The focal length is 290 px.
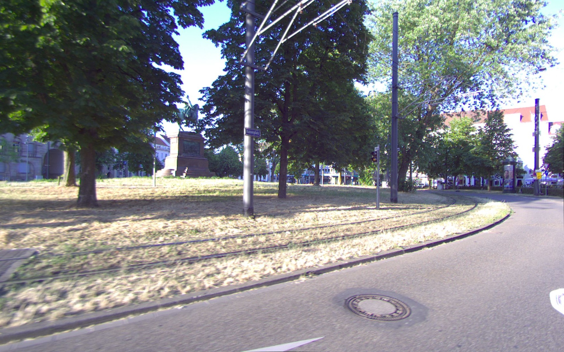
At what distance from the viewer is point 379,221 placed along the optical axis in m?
10.8

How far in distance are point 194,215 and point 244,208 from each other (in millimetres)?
1680

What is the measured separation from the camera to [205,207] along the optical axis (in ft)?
35.8

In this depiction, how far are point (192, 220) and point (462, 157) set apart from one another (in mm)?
51064

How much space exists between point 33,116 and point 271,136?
8.36 metres

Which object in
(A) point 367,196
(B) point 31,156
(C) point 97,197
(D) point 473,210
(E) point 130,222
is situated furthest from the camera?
(B) point 31,156

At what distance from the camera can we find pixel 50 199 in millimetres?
11290

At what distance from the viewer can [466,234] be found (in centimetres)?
852

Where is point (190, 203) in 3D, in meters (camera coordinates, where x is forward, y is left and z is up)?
(11.84, 3.84, -0.99)

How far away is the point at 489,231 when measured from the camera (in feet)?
30.2

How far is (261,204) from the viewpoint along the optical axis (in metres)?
12.3

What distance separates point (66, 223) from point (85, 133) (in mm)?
3635

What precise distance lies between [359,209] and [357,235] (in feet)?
18.1

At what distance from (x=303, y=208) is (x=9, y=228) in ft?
29.8

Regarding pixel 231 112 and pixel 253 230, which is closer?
pixel 253 230

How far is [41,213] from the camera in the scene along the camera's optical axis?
8587 millimetres

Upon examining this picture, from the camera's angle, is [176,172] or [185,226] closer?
[185,226]

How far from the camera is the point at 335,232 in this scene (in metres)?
8.15

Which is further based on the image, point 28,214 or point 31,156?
point 31,156

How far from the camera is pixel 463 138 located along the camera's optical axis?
56034 millimetres

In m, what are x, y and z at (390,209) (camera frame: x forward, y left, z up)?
(14.47, -5.33, -1.49)

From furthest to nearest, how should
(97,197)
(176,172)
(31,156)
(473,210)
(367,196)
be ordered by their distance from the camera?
1. (31,156)
2. (176,172)
3. (367,196)
4. (473,210)
5. (97,197)

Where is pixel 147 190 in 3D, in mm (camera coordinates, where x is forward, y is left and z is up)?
(16138, 7621, -653)
